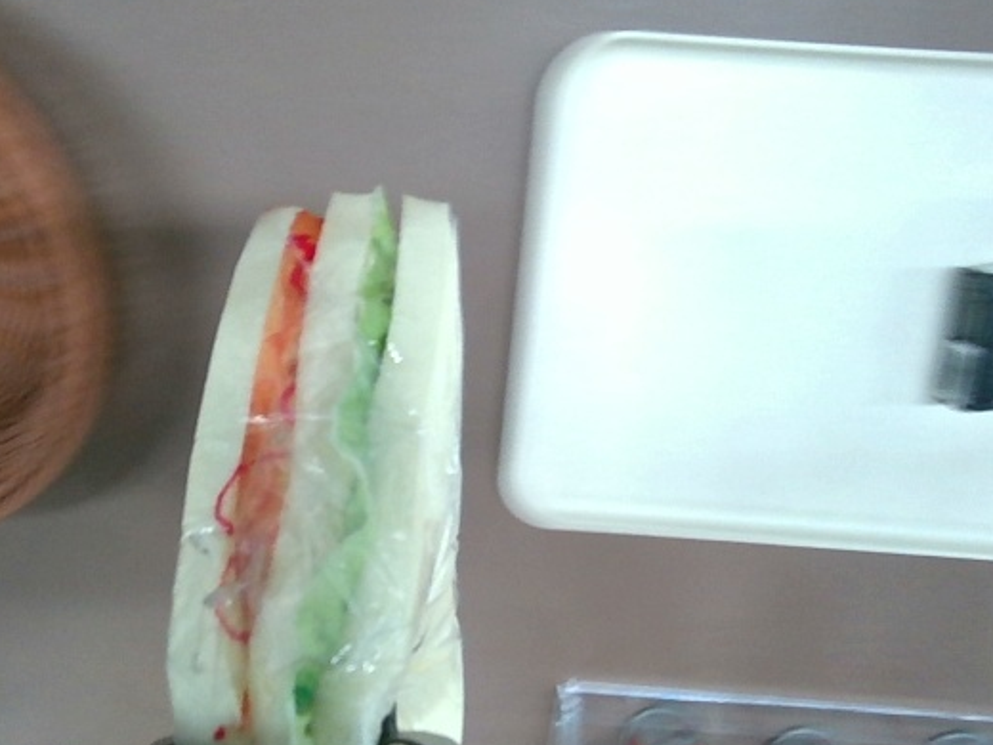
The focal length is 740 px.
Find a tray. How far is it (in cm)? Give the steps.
Position in the image: (724, 287)
Opposite edges: (762, 543), (793, 43)
Apparent size = √((793 − 762)² + (543 − 43)²) = 501 px
Real size ≈ 26.7 cm
Depth = focal length × real size / apparent size = 740 × 26.7 / 501 = 39.4 cm
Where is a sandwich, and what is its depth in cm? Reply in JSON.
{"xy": [314, 516], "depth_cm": 12.3}
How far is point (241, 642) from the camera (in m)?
0.116
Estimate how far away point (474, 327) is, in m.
0.404
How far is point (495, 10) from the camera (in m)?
0.350
